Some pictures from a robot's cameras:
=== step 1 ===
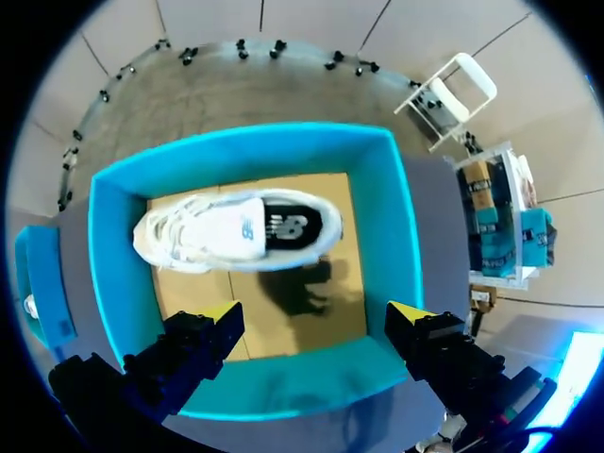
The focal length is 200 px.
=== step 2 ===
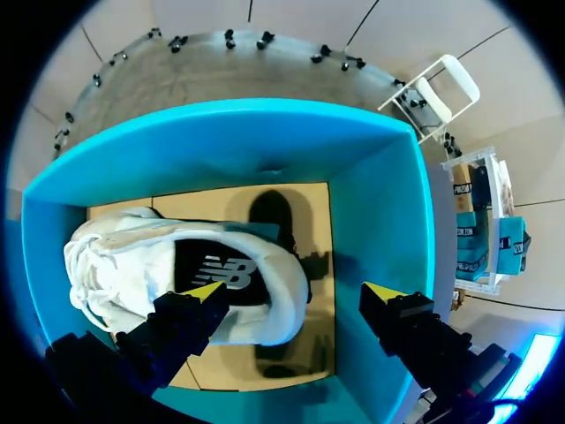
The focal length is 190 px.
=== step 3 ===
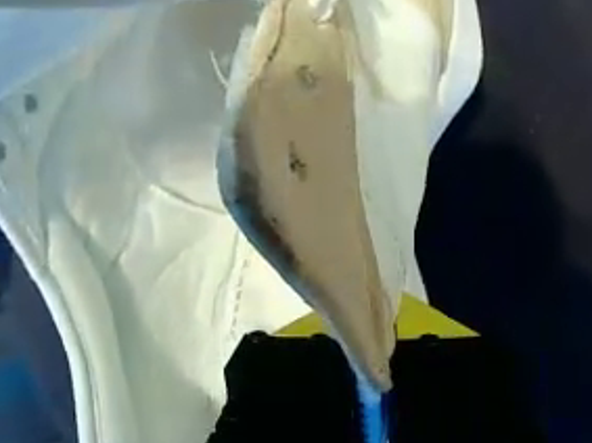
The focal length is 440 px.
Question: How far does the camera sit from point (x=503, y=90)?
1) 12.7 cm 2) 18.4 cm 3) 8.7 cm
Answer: 2)

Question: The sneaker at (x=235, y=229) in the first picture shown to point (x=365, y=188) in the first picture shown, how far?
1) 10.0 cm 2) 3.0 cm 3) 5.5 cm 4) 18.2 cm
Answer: 4)

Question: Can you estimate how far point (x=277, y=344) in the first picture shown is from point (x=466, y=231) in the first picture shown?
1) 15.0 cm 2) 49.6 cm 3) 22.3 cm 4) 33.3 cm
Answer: 2)

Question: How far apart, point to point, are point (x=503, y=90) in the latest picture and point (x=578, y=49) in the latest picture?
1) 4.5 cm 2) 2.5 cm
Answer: 1)

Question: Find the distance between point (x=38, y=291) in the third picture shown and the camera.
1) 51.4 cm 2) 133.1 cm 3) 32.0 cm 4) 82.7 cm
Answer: 3)

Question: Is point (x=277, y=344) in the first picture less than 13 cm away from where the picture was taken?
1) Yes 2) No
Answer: 2)

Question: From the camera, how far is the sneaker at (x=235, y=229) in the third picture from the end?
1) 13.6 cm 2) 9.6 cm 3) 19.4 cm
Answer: 3)

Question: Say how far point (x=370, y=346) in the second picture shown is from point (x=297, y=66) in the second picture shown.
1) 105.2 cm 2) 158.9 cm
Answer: 2)

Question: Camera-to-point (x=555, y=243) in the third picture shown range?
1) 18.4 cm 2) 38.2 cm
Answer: 1)

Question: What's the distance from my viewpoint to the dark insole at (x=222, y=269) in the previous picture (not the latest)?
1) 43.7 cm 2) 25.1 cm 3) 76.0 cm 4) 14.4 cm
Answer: 4)

